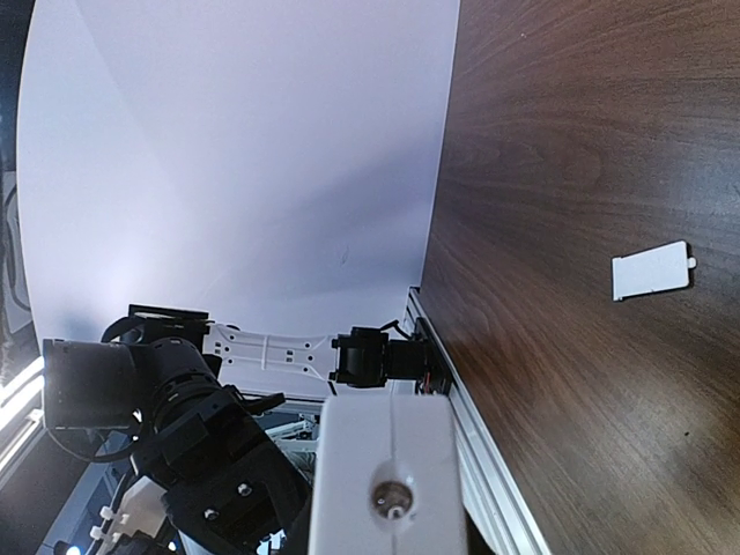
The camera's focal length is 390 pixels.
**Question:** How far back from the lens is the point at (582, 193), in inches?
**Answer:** 10.2 inches.

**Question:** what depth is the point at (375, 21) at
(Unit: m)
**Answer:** 0.611 metres.

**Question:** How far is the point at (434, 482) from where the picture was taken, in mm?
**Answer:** 67 millimetres.

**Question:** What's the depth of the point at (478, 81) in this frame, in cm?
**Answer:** 48.6 centimetres.

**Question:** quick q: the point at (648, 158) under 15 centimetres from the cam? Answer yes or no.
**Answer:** No.

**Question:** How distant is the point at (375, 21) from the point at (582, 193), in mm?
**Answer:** 556 millimetres.

